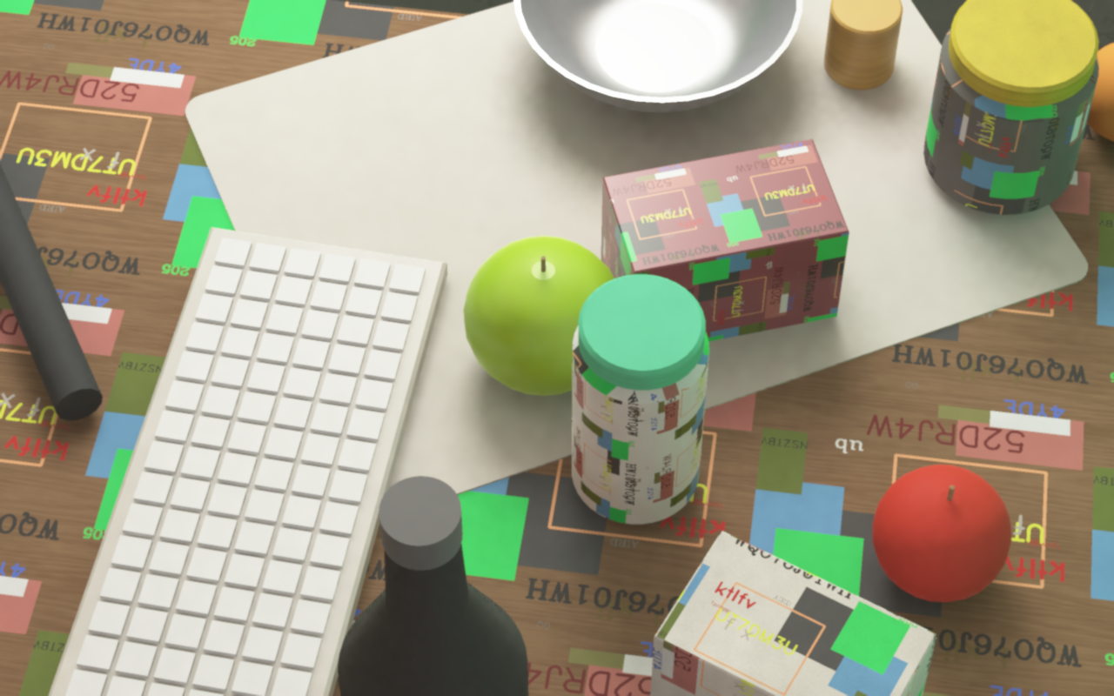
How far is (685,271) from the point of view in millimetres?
1280

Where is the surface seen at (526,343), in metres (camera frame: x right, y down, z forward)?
(-0.015, -0.002, 1.261)

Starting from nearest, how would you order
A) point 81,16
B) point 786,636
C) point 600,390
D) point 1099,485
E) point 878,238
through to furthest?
point 786,636, point 600,390, point 1099,485, point 878,238, point 81,16

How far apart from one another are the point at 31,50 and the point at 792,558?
54.1 cm

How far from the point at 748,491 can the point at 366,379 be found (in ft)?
0.666

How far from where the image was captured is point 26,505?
127.7cm

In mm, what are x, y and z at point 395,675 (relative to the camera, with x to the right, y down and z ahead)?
(-62, 126, 975)

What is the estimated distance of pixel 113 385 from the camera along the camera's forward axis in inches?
51.99

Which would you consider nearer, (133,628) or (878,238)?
(133,628)

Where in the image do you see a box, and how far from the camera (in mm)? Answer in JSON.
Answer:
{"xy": [734, 236], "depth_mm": 1284}

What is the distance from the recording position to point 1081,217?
54.58 inches

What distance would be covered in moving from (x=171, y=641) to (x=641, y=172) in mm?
339

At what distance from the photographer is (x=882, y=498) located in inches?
48.37

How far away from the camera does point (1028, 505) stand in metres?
1.277

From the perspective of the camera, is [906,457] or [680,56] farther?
[680,56]

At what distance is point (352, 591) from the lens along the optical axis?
1230 mm

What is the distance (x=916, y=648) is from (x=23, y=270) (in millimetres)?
546

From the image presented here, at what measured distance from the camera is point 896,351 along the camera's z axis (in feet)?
4.375
